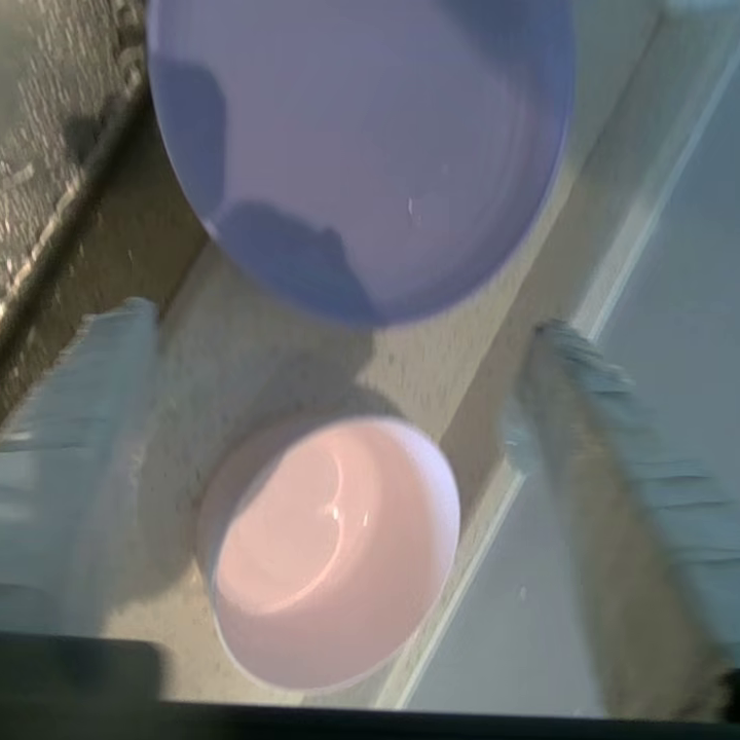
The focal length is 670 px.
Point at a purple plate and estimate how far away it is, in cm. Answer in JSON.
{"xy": [368, 144], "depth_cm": 28.5}
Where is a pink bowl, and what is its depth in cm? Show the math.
Location: (330, 551)
Edges: (322, 425), (338, 686)
Size in the image = √((338 - 322)² + (686 - 425)²) = 261 px
Physical size ≈ 11.6 cm
Distance = focal length · physical size / size in the image = 670 · 11.6 / 261 = 29.8 cm
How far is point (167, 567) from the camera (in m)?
0.29
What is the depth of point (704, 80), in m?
0.34
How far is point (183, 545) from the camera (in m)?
0.29
